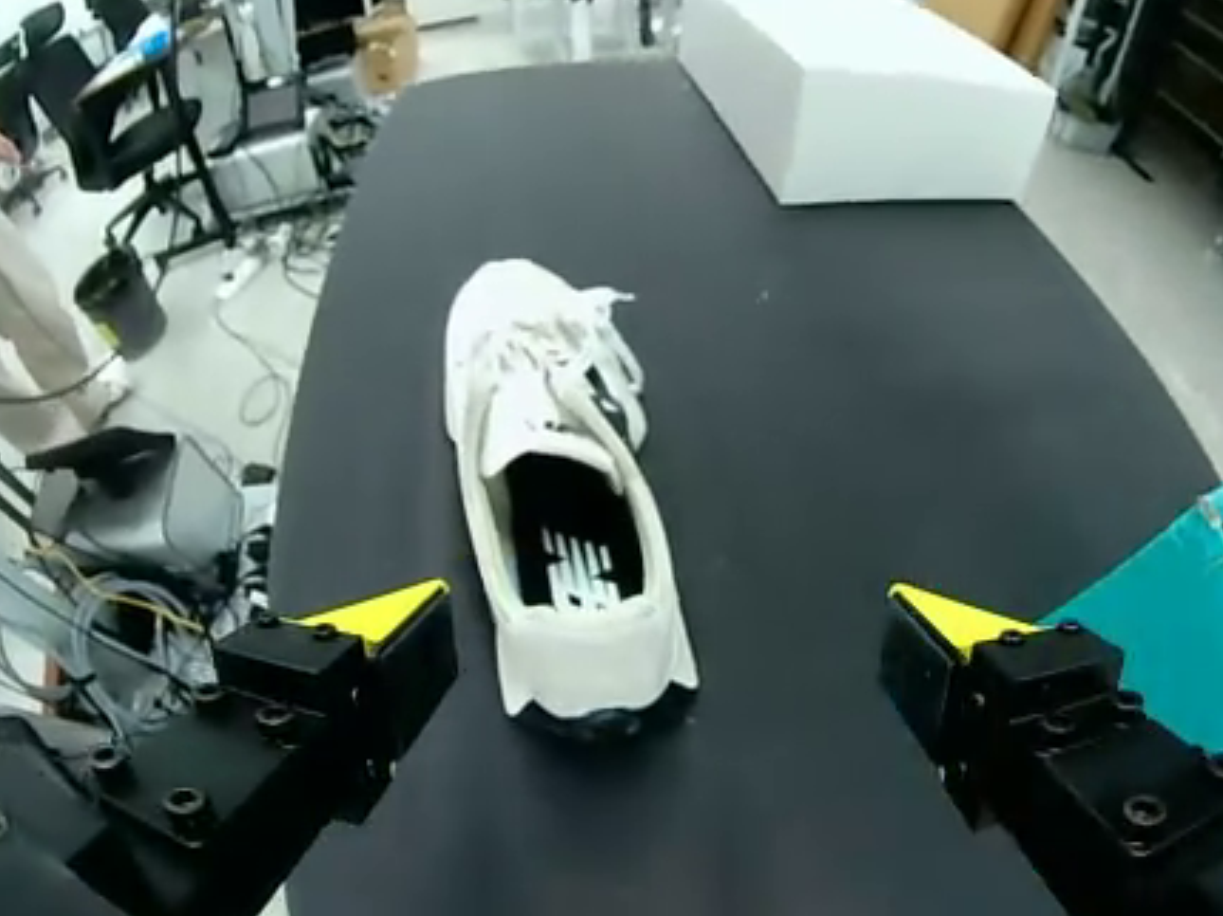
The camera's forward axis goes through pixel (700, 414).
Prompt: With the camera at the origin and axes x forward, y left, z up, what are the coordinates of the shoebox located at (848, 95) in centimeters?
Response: 44.3, -14.6, 23.9

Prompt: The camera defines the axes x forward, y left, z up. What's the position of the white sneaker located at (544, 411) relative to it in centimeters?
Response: 25.2, 5.4, -1.1

